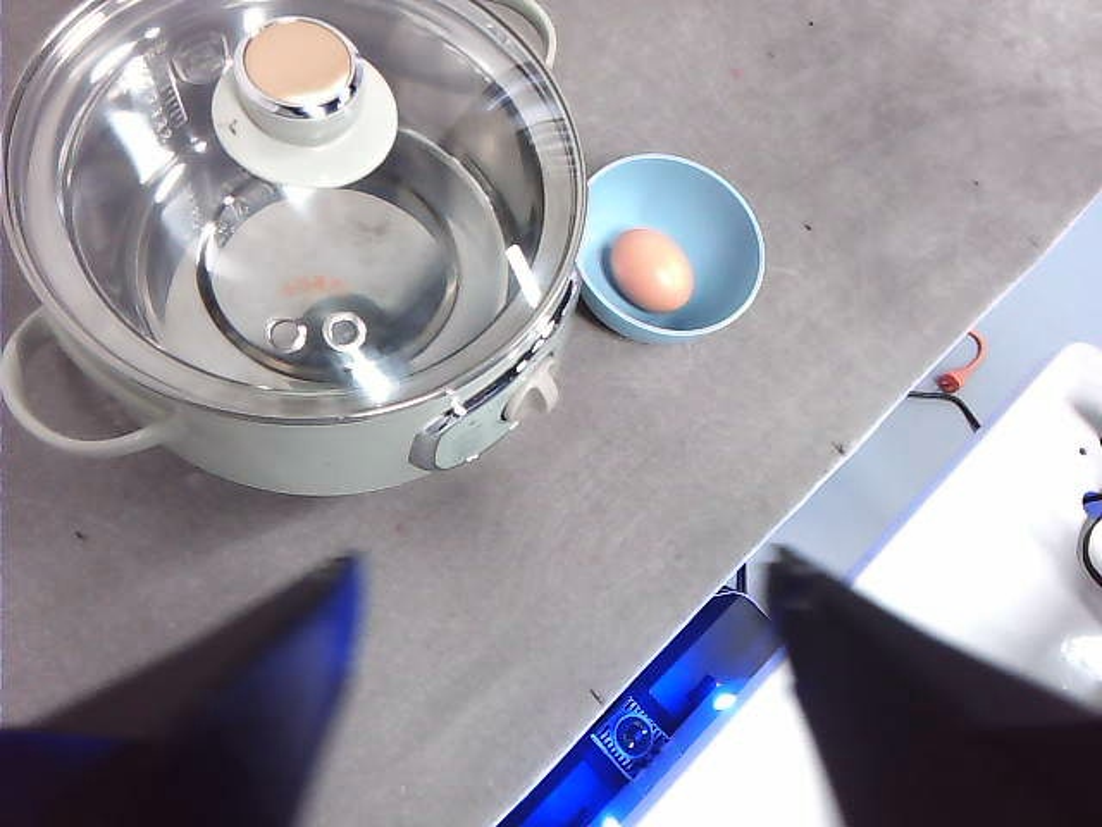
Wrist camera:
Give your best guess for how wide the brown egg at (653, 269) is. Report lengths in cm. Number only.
4.8
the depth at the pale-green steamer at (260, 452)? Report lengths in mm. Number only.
337
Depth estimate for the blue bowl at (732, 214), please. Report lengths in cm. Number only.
47.4
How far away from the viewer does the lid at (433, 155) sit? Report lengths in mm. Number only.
456
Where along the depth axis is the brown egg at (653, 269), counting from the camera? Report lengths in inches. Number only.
18.9
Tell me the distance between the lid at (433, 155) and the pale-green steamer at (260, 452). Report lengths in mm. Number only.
212
